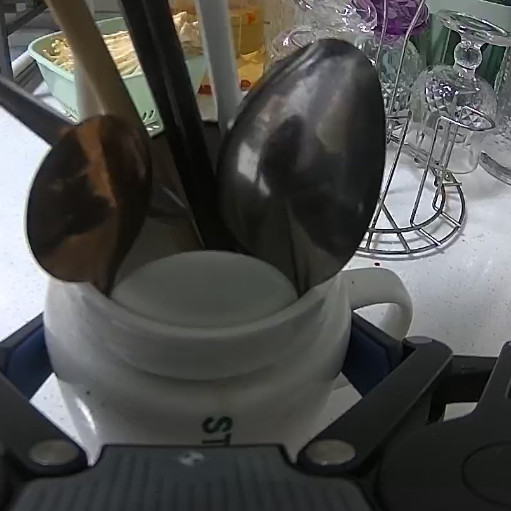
Input: In a horizontally flipped print of this photo, which half, left or right, should you tell a friend to check for the white ceramic mug?
Output: right
Input: If you stood behind the camera looking the way it points, which hand would be on the side of the white ceramic mug: right or left?
Output: left
